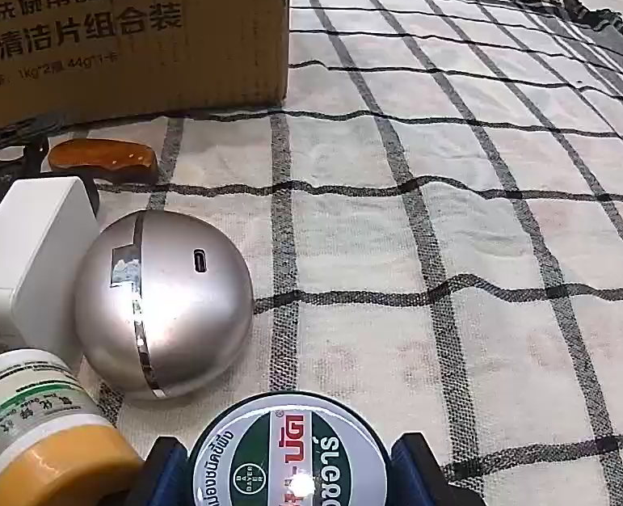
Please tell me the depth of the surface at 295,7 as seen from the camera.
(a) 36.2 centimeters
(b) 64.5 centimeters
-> (a) 36.2 centimeters
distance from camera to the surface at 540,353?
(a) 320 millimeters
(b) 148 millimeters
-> (b) 148 millimeters
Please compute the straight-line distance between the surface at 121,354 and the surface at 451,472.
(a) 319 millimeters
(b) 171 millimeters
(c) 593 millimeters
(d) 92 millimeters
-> (d) 92 millimeters
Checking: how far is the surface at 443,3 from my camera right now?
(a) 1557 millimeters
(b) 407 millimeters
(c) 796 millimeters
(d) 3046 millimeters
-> (b) 407 millimeters
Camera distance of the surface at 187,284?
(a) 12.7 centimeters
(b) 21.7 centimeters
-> (a) 12.7 centimeters
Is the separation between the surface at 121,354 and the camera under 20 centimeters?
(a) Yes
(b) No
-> (a) Yes
